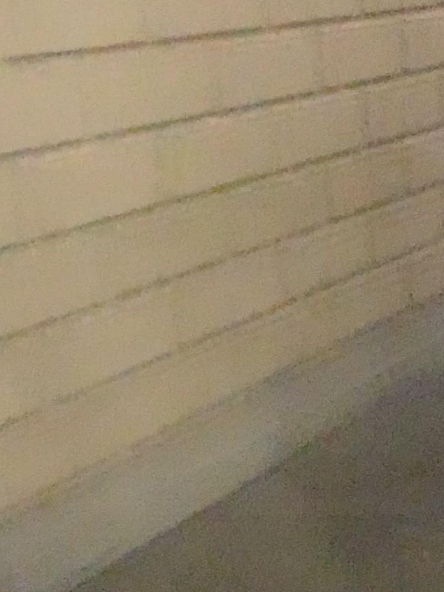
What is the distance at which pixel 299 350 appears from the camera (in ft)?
16.0

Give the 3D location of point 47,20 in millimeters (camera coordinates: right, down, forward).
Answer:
(-548, -870, 3524)

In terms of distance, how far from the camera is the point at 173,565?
3839 millimetres

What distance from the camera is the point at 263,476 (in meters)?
4.44

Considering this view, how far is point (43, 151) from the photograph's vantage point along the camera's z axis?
357 cm

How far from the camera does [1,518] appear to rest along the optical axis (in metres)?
3.63

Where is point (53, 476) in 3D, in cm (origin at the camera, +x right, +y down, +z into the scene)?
(-57, 61, 380)

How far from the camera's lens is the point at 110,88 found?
3778 mm

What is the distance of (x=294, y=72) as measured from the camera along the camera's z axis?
4599 mm

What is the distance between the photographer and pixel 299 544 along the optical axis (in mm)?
3894

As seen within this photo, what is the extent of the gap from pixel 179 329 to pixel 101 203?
66 cm

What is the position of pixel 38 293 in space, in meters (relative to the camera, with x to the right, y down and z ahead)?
(-0.60, -0.01, 3.64)

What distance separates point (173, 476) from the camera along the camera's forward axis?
4.30 m
